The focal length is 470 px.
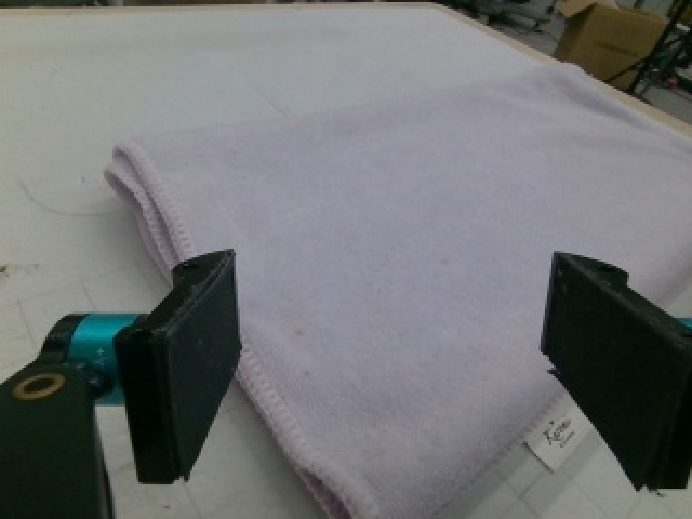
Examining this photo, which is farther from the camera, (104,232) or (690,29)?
(690,29)

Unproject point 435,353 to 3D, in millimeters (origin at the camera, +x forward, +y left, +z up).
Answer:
(162, -31, -32)

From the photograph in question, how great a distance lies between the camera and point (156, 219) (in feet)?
0.563

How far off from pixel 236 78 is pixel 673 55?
2.903 meters

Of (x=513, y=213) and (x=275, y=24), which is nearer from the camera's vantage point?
(x=513, y=213)

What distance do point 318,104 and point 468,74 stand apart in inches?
6.59

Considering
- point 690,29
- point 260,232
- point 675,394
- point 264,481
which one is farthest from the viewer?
point 690,29

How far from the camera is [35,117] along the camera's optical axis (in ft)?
0.770

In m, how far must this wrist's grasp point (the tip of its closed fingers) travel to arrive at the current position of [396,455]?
0.051

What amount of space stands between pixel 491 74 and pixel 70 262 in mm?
374

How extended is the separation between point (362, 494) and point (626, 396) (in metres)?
0.066

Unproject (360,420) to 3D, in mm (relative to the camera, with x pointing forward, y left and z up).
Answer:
(138, -4, -47)

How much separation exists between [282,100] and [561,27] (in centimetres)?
357.9

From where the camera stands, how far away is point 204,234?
17.4 cm

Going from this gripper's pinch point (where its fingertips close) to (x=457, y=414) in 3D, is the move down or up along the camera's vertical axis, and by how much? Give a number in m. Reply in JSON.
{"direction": "down", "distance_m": 0.041}

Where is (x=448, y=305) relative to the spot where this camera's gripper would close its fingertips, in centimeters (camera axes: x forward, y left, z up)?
(6.7, -3.0, -1.0)

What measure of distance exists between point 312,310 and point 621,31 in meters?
2.841

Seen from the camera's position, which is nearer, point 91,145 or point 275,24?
point 91,145

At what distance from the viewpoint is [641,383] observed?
2.84 inches

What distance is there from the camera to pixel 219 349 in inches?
3.39

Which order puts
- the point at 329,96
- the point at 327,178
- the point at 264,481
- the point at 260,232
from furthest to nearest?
the point at 329,96 > the point at 327,178 > the point at 260,232 > the point at 264,481

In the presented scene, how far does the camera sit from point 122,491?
0.398 ft

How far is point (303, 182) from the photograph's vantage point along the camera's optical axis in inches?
8.58

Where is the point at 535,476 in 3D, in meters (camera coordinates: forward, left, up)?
(0.147, -0.060, -0.068)

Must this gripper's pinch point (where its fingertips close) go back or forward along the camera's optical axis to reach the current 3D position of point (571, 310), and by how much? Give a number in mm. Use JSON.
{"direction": "back", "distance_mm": 23}

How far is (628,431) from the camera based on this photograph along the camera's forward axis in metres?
0.074

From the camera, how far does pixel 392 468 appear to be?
0.420 feet
